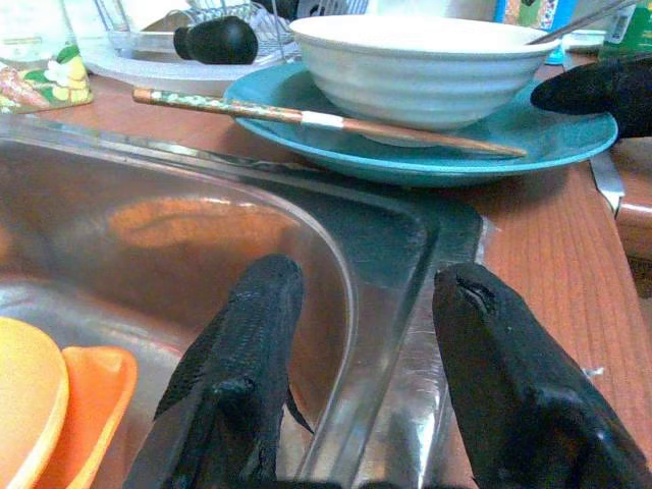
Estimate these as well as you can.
what's the real distance the spot at pixel (245, 380) to the teal plate at pixel (572, 126)
(in mm) Digits only.

268

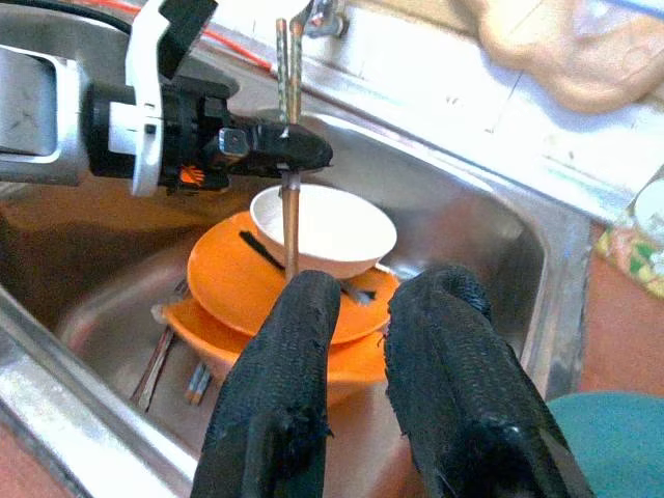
what's the real distance the white bowl at pixel (324, 227) to the spot at pixel (34, 206)
(in mm) Digits only.

289

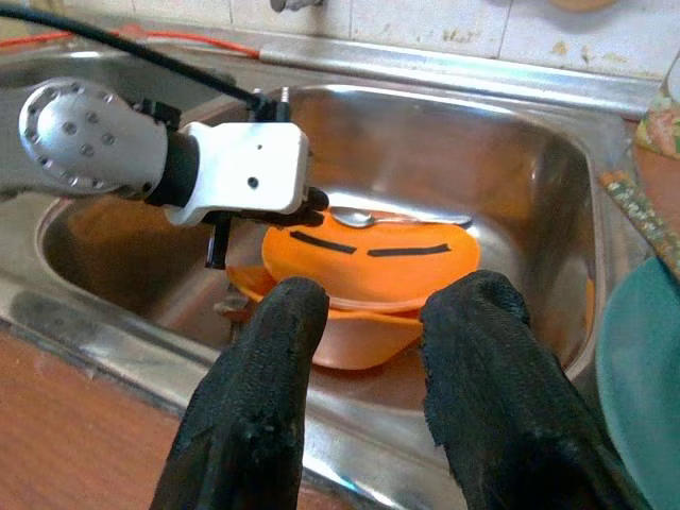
what's the real distance the spot at pixel (656, 58) to the thin metal spoon at pixel (397, 219)
(in mm) Digits only.

304

